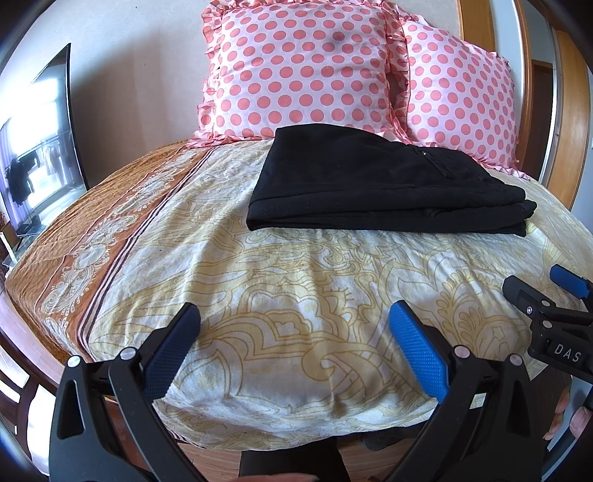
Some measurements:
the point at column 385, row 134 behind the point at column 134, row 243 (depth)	25 centimetres
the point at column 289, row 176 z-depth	20 centimetres
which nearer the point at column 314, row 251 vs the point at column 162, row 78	the point at column 314, row 251
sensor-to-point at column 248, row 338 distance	10 centimetres
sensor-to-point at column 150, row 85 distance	46 centimetres
